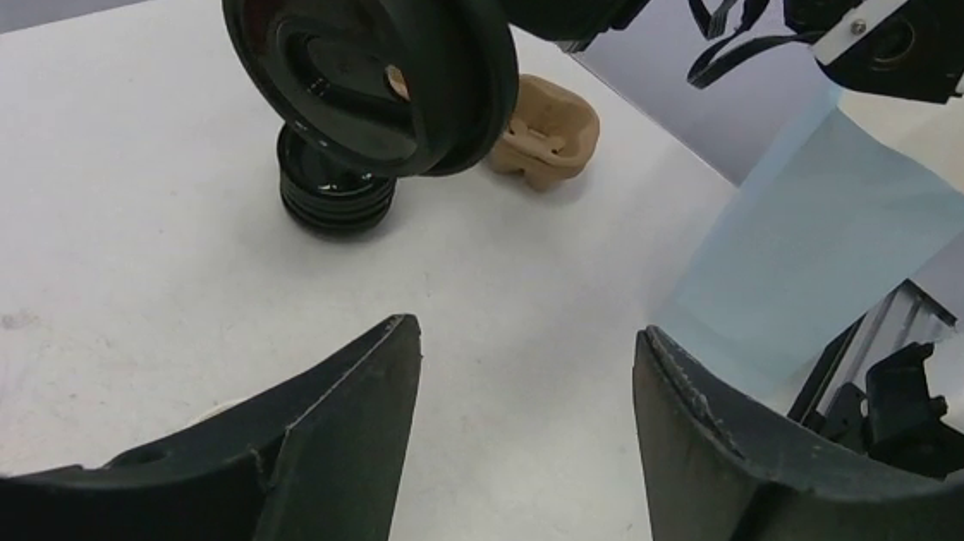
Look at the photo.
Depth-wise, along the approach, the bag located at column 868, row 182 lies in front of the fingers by 225 mm.
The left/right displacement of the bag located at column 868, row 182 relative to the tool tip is 204 mm to the right.
